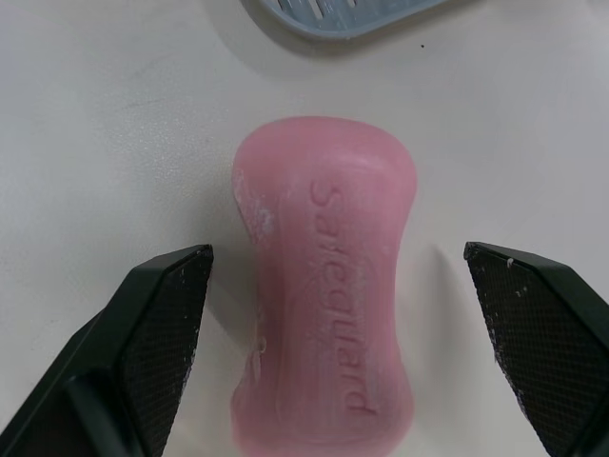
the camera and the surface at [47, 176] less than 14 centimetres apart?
Yes
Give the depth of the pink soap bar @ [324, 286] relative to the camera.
7.9 centimetres
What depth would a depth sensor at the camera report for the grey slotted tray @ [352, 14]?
11.1 centimetres
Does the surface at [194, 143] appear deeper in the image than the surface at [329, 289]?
Yes
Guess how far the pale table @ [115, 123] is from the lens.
10.4 centimetres
